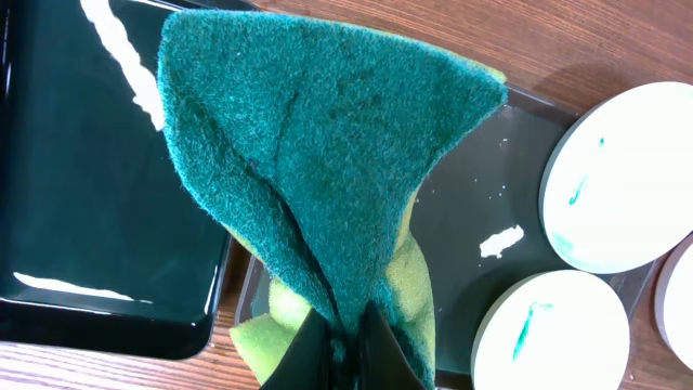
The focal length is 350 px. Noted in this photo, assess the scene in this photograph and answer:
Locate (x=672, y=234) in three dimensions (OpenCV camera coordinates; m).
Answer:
(0.336, 0.040, 0.359)

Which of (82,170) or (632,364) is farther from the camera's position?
(632,364)

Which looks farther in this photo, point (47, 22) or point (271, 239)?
point (47, 22)

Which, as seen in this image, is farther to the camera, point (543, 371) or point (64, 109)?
point (543, 371)

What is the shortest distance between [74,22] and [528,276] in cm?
44.8

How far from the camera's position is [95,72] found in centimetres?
25.7

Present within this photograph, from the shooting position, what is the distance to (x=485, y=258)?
34.6 cm

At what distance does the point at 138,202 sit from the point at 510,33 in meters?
0.346

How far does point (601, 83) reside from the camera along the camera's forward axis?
331mm

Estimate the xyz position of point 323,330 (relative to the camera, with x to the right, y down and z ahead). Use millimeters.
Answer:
(-5, 29, 76)

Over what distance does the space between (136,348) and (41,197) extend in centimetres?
13.8

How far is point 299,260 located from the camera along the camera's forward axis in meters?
0.086

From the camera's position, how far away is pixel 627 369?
0.411m

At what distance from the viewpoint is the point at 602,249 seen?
1.177ft

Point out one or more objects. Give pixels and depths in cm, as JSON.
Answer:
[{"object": "sponge", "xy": [325, 173], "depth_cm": 8.8}, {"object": "tray floor", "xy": [500, 241], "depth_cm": 34.4}]

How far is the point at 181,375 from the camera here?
12.52 inches

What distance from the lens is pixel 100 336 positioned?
0.277 metres
